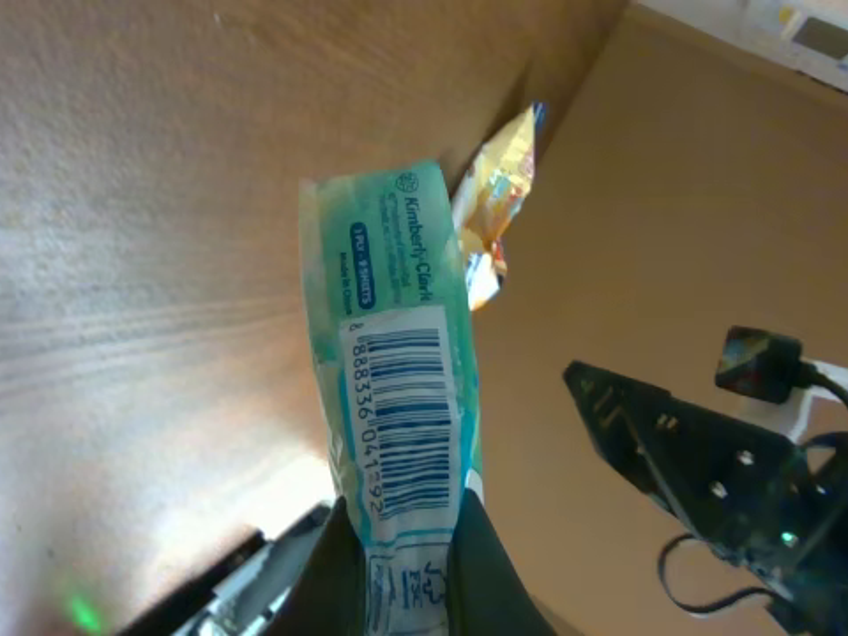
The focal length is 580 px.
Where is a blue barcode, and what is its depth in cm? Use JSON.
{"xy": [414, 426], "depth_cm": 7.6}
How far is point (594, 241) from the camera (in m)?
0.789
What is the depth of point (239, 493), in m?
0.520
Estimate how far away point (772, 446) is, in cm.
28.5
